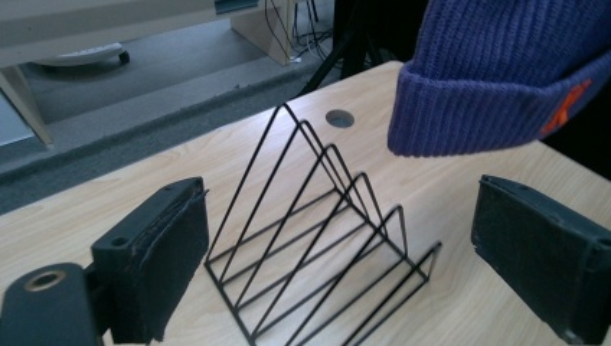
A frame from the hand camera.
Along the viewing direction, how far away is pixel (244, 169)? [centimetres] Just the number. 43.4
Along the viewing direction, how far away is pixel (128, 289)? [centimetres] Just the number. 6.1
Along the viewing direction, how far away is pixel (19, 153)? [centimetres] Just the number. 112.9
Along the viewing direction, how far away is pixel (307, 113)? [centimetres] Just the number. 52.8
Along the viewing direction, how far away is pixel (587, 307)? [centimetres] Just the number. 6.1
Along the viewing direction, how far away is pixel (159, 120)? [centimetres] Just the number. 133.5
